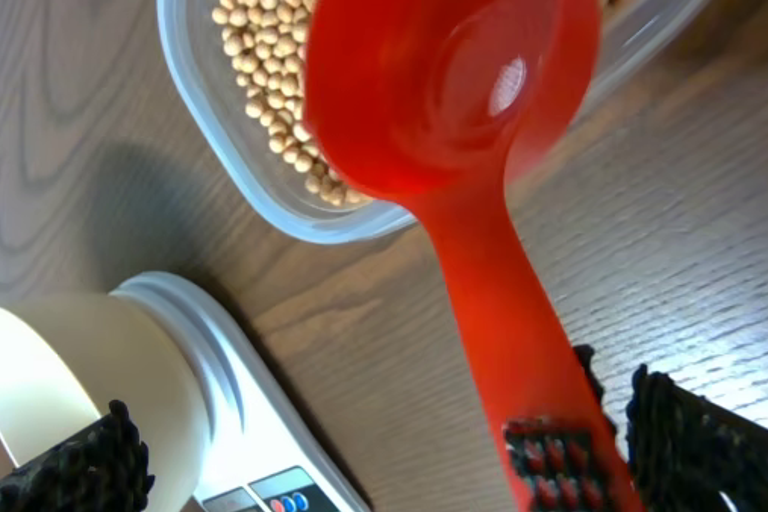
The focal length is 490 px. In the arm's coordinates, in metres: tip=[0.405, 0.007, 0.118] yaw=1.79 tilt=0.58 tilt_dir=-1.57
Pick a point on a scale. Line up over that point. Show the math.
Scale: pixel (273, 491)
Going straight down, the gripper lands at: (542, 265)
Error right in the picture ≈ -0.150 m
Error up in the picture ≈ -0.181 m
Picture right, in the arm's axes = (cos(yaw), sin(yaw)) = (cos(1.79), sin(1.79)) = (-0.217, 0.976)
Picture up, in the arm's axes = (-sin(yaw), cos(yaw)) = (-0.976, -0.217)
Move = error right × picture right + error up × picture up = -0.150 × (-0.217, 0.976) + (-0.181) × (-0.976, -0.217) = (0.209, -0.107) m
Goal = tip + move = (0.405, 0.007) + (0.209, -0.107) = (0.614, -0.100) m
Distance to move = √(0.209² + (-0.107)²) = 0.235 m
Lined up before the move (within 0.02 m)? 0.235 ≥ 0.02, so no
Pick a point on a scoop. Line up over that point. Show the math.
Scoop: pixel (430, 61)
Going straight down, the gripper lands at: (542, 265)
Error right in the picture ≈ -0.022 m
Error up in the picture ≈ 0.073 m
Picture right, in the arm's axes = (cos(yaw), sin(yaw)) = (cos(1.79), sin(1.79)) = (-0.217, 0.976)
Picture up, in the arm's axes = (-sin(yaw), cos(yaw)) = (-0.976, -0.217)
Move = error right × picture right + error up × picture up = -0.022 × (-0.217, 0.976) + 0.073 × (-0.976, -0.217) = (-0.066, -0.037) m
Goal = tip + move = (0.405, 0.007) + (-0.066, -0.037) = (0.339, -0.030) m
Distance to move = √((-0.066)² + (-0.037)²) = 0.076 m
Lined up before the move (within 0.02 m)? 0.076 ≥ 0.02, so no
